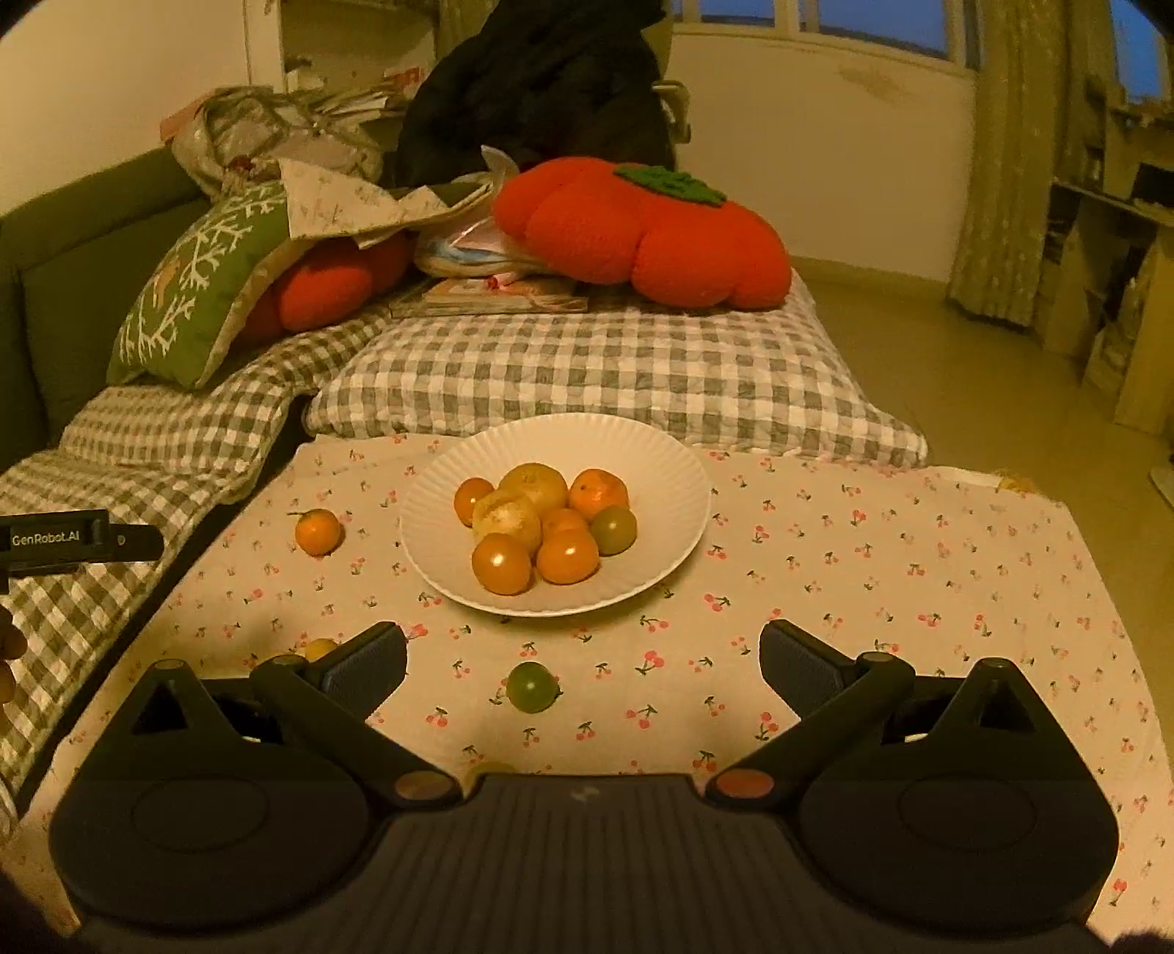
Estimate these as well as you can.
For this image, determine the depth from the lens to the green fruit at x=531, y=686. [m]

approx. 0.24 m

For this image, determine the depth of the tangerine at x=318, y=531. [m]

approx. 0.33 m

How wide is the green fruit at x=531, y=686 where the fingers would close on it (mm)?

approx. 25 mm

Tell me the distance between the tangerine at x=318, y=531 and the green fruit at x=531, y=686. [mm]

approx. 189 mm

